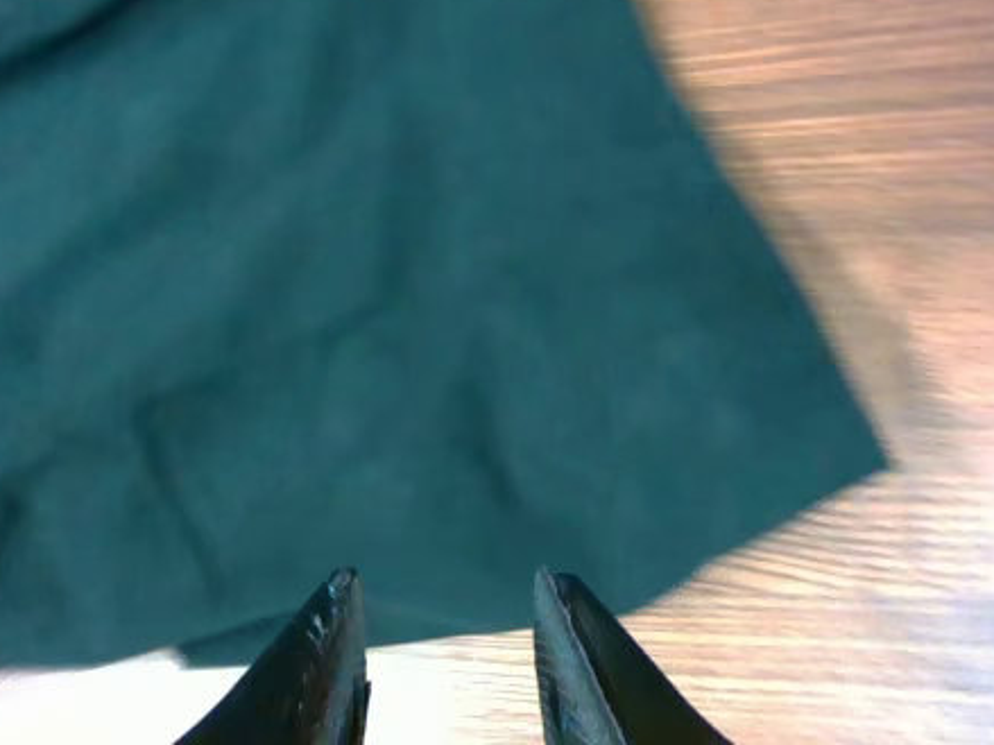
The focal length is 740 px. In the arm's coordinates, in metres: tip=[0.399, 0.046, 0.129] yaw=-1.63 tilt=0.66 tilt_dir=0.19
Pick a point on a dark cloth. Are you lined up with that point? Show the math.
Dark cloth: pixel (270, 281)
Going straight down, the gripper lands at: (549, 541)
Gap right in the image ≈ -0.097 m
Gap up in the image ≈ 0.086 m
Image right, in the arm's axes = (cos(yaw), sin(yaw)) = (cos(-1.63), sin(-1.63)) = (-0.059, -0.998)
Image up, in the arm's axes = (-sin(yaw), cos(yaw)) = (0.998, -0.059)
Move = gap right × image right + gap up × image up = -0.097 × (-0.059, -0.998) + 0.086 × (0.998, -0.059) = (0.092, 0.092) m
New position = tip + move = (0.399, 0.046) + (0.092, 0.092) = (0.491, 0.138) m
Distance to move = √(0.092² + 0.092²) = 0.130 m
Lined up (within 0.02 m)? 0.130 ≥ 0.02, so no
